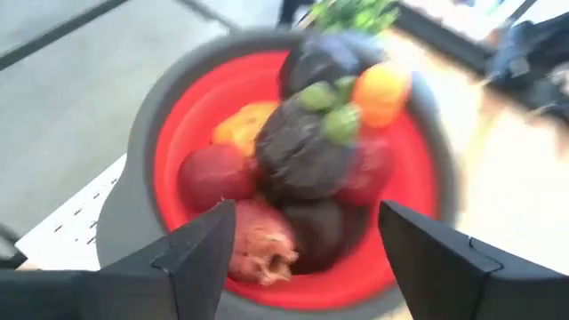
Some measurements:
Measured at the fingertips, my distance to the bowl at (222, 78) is 5.6 inches.
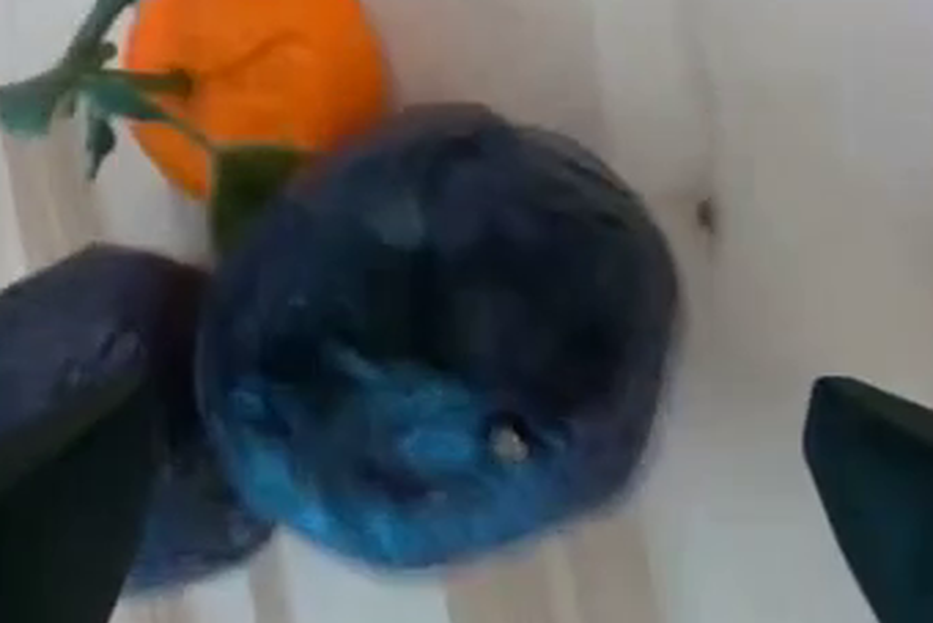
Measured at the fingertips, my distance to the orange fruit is 2.7 inches.
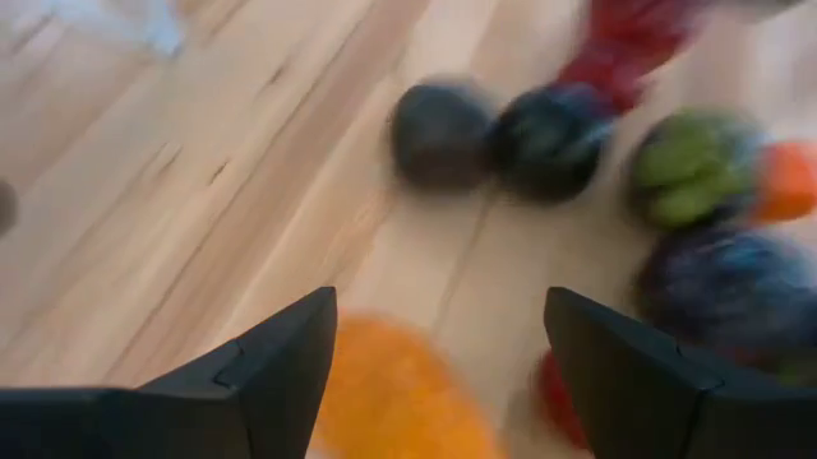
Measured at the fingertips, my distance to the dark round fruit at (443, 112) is 4.9 inches.
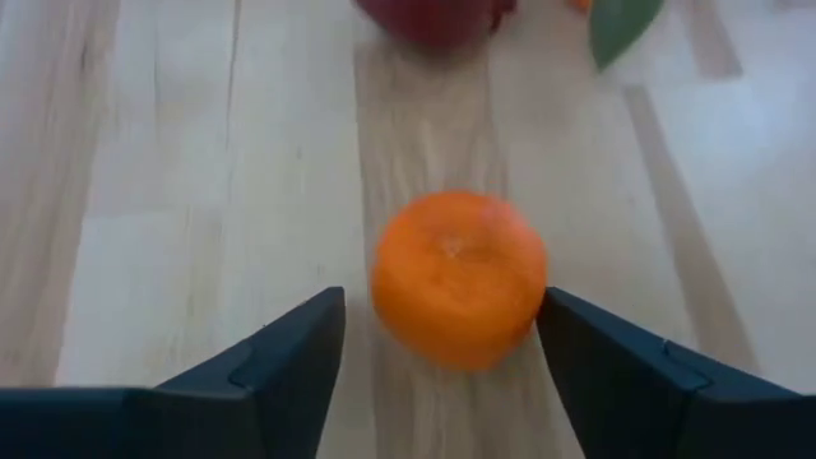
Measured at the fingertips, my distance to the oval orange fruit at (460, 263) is 0.6 inches.
